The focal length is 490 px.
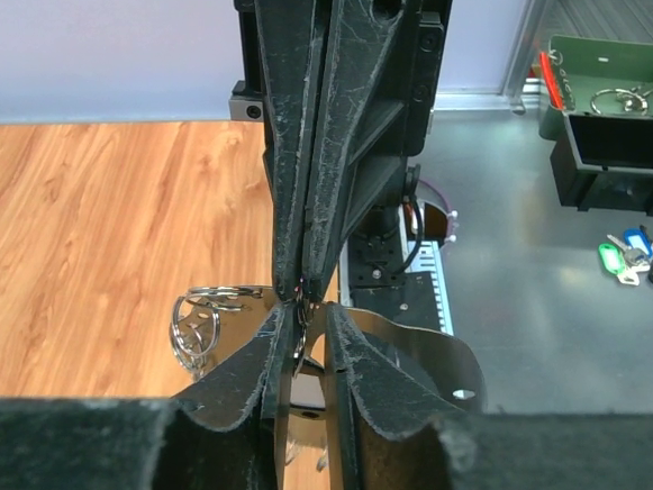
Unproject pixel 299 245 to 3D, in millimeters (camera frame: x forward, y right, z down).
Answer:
(132, -7, 0)

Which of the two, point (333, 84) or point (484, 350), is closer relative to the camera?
point (333, 84)

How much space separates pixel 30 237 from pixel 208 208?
9.82 inches

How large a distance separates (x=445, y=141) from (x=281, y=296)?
697mm

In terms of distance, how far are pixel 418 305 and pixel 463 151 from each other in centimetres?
29.6

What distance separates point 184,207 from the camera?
0.695 meters

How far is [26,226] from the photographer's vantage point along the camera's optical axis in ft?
2.215

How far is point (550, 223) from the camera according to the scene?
668 millimetres

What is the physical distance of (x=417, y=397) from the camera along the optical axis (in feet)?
0.260

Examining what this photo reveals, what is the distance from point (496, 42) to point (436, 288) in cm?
43.6

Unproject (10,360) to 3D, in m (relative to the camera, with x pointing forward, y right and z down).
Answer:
(0.548, -0.369, 0.134)

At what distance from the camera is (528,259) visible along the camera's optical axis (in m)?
0.630

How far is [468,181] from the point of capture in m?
0.720

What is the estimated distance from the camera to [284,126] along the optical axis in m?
0.133

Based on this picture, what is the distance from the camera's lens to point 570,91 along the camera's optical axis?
803mm

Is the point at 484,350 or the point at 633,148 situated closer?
the point at 484,350

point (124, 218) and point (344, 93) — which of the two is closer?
point (344, 93)

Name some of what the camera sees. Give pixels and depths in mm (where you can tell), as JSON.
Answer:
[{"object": "grey metal hoop", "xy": [195, 328]}, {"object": "green box", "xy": [614, 65], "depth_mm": 837}, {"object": "black box", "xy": [619, 150], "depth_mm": 719}]
